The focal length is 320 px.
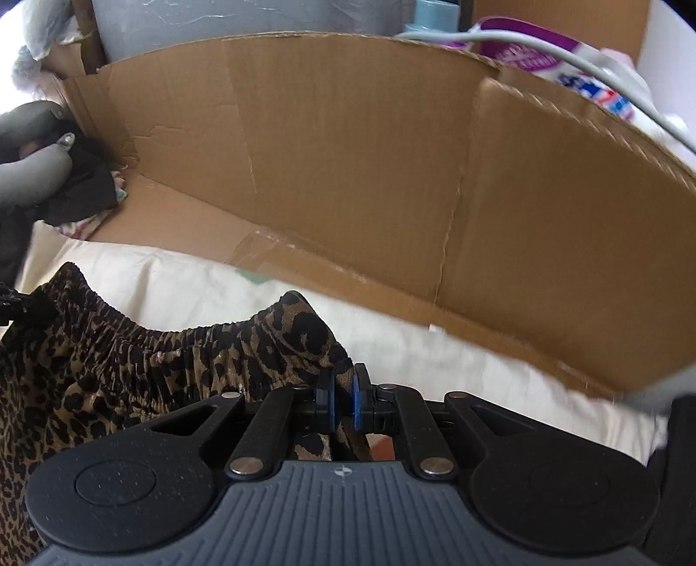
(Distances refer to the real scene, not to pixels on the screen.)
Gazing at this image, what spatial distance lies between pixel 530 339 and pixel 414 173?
0.17m

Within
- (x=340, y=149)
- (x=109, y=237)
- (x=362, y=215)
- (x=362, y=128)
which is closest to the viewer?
(x=362, y=128)

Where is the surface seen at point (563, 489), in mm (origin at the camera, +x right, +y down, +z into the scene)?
(41, 37, 41)

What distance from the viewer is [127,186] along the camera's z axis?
43.2cm

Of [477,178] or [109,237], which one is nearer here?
[477,178]

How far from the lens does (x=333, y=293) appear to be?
0.29 meters

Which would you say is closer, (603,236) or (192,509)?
(192,509)

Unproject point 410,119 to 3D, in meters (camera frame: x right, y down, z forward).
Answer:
(0.037, -0.099, 0.159)

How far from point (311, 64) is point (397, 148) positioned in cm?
8.2

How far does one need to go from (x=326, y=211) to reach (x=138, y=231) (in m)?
0.28

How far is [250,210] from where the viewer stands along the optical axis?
0.35 metres

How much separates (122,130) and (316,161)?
426 mm

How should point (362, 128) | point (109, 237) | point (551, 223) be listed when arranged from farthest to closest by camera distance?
point (109, 237) → point (362, 128) → point (551, 223)

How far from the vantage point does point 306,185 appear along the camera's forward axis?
26.9cm

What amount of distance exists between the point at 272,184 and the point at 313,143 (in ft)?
0.28

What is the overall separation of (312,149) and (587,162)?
193mm

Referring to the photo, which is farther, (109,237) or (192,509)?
(109,237)

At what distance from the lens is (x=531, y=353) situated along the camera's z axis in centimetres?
23.9

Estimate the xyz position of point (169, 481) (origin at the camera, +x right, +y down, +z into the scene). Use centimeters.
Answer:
(-3.3, 3.5, 4.5)

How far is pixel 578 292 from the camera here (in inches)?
6.64

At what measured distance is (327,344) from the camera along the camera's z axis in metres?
0.15

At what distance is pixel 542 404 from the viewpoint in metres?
0.20

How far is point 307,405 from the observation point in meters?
0.09
